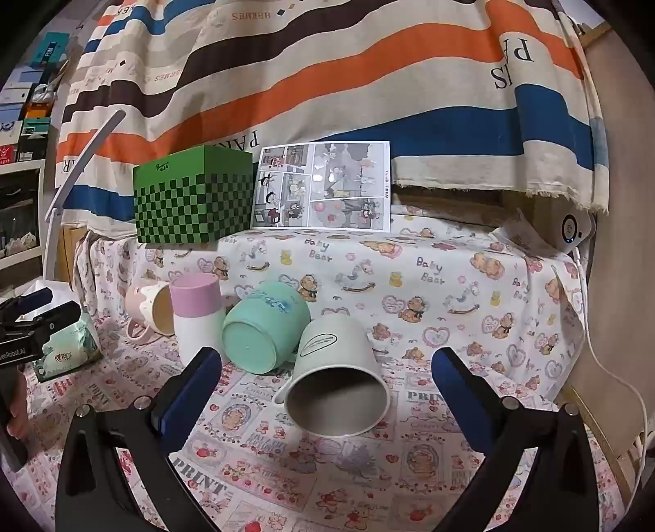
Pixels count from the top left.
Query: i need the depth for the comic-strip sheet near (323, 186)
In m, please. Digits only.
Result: 0.384
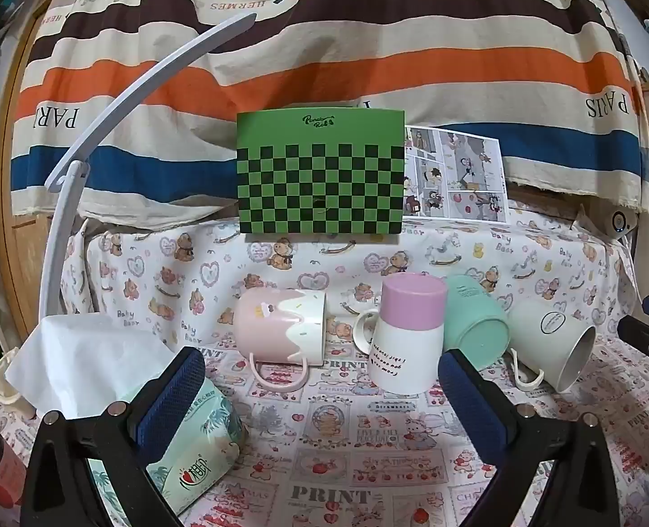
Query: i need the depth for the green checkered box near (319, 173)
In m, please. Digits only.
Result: 0.267
